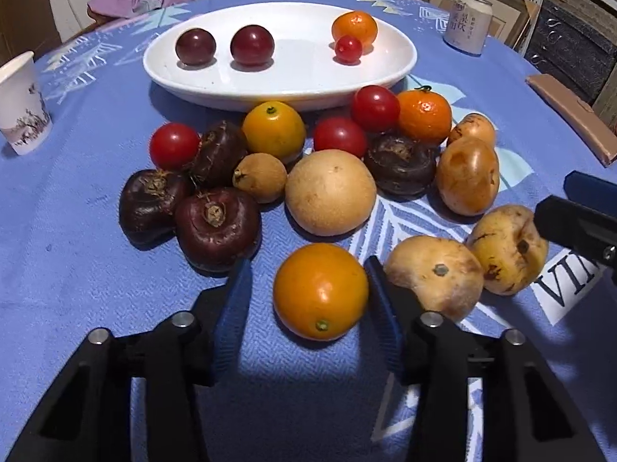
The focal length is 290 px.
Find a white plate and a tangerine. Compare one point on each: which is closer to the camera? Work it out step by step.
White plate: at (303, 76), depth ≈ 23.8 cm
Tangerine: at (322, 283), depth ≈ 9.5 cm
Depths: 9.5 < 23.8
Closer: tangerine
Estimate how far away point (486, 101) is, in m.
0.252
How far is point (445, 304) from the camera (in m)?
0.099
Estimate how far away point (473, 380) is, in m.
0.096
